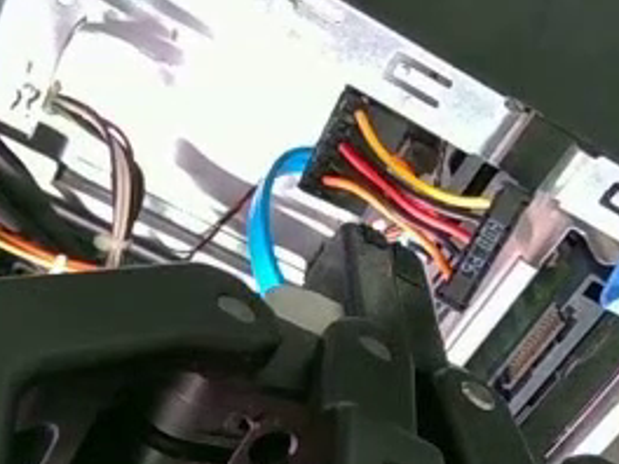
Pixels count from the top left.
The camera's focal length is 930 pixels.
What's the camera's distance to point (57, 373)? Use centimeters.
Somewhere near 9 cm.
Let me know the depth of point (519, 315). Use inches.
8 in or so.
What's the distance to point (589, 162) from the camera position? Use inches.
Its depth is about 7 in.
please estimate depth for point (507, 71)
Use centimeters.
It's roughly 16 cm from the lens.
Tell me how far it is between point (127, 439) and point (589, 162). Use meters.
That's roughly 0.10 m.
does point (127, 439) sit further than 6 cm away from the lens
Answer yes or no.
Yes.
